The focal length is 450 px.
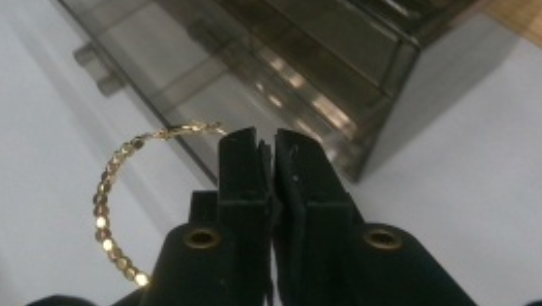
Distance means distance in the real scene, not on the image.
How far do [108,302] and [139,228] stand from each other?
39mm

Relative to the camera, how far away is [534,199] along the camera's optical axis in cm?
24.6

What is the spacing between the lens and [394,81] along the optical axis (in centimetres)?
17.4

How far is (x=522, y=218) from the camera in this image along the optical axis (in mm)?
241

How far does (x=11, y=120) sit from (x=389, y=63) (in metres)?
0.217

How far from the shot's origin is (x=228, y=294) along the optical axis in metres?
0.061

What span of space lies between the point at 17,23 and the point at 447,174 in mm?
293

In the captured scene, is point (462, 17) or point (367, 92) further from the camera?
point (367, 92)

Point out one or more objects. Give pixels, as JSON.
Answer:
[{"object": "gold beaded bangle", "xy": [116, 207]}, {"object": "smoky clear drawer box", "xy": [280, 3]}]

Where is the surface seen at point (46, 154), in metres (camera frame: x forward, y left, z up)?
(0.244, 0.128, -0.001)

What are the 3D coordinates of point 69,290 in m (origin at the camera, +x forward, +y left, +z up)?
(0.208, 0.097, -0.066)

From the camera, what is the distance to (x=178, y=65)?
11.05 inches

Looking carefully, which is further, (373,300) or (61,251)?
(61,251)

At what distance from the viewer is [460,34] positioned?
0.179 m

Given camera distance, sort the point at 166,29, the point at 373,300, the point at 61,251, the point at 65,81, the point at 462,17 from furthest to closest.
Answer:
the point at 166,29, the point at 65,81, the point at 61,251, the point at 462,17, the point at 373,300

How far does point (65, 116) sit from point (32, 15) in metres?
0.099

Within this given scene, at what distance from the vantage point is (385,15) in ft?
0.531

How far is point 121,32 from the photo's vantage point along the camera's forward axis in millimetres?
294
